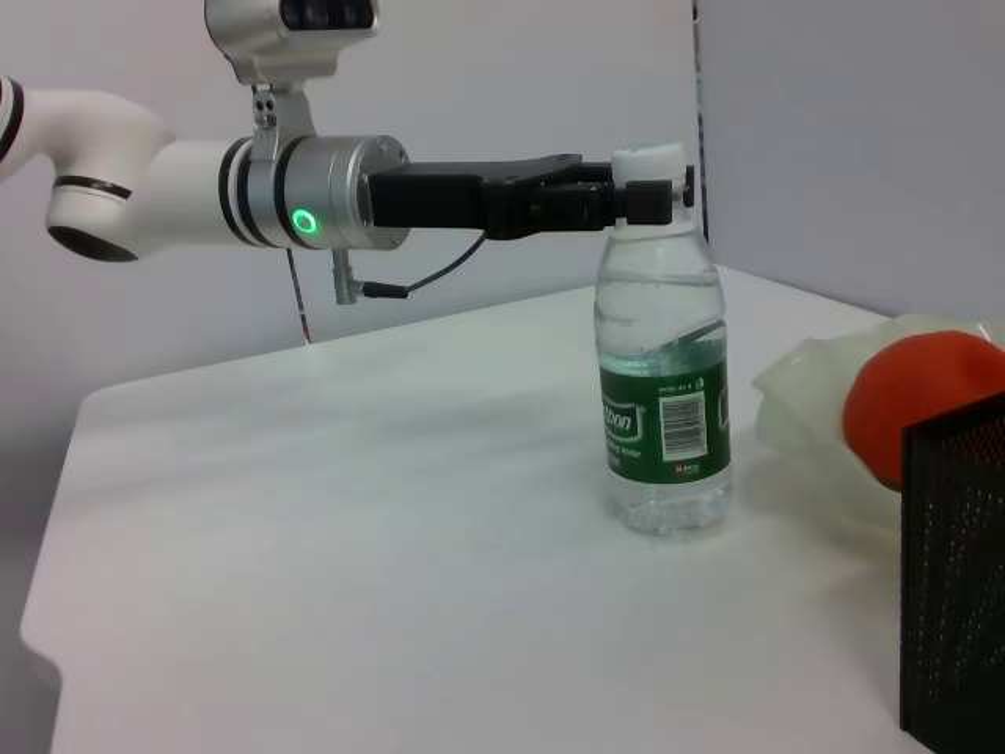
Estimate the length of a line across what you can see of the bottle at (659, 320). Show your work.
Real span ≈ 18.3 cm
Edges: (649, 147), (673, 533)
Span in the image = √((673 − 649)² + (533 − 147)²) = 387 px
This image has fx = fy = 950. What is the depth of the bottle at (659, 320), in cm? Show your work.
Depth = focal length × real span / span in the image = 950 × 18.3 / 387 = 44.9 cm
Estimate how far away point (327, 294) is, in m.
0.863
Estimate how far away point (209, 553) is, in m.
0.502
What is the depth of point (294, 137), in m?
0.494
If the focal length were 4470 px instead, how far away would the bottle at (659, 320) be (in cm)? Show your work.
Depth = focal length × real span / span in the image = 4470 × 18.3 / 387 = 211.4 cm
